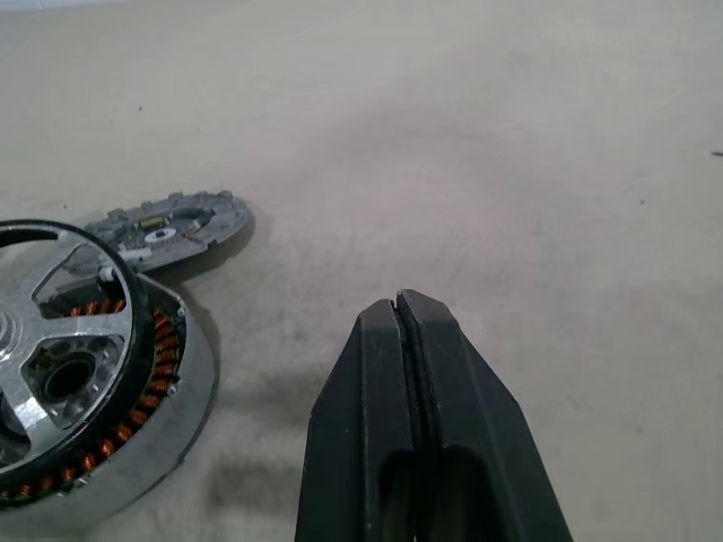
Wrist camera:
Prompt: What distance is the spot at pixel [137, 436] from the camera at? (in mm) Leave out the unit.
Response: 132

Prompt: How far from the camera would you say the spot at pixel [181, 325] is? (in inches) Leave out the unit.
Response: 6.6

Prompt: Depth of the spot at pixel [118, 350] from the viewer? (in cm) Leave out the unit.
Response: 15.1

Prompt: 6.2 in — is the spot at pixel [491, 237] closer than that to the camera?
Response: Nope

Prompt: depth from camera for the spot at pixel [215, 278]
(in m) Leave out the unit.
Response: 0.209

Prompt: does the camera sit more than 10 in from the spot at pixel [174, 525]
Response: Nope

